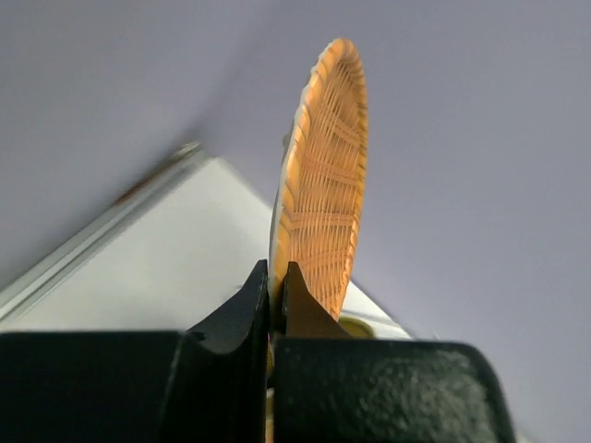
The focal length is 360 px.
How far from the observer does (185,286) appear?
0.517 meters

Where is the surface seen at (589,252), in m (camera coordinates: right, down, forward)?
(0.437, 0.042, 0.528)

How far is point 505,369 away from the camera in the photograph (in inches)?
28.46

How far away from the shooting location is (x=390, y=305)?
73.7 centimetres

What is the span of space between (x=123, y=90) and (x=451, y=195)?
465mm

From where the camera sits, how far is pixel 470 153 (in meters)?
0.510

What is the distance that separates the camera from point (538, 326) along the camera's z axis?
63.4 cm

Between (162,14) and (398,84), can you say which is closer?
(162,14)

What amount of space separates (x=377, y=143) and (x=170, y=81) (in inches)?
12.05

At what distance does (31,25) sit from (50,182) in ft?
0.596

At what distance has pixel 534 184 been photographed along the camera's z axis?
1.647 ft

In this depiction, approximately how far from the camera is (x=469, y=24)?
42.5cm

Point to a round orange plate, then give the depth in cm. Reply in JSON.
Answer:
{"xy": [323, 184], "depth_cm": 20.1}

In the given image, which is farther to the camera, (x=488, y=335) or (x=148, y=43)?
(x=488, y=335)

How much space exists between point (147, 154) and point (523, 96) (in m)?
0.512

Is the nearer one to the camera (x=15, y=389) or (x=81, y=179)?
(x=15, y=389)

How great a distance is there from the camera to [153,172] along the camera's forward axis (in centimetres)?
60.8

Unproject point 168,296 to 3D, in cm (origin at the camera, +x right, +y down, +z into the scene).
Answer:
(-17.2, 10.0, 49.5)
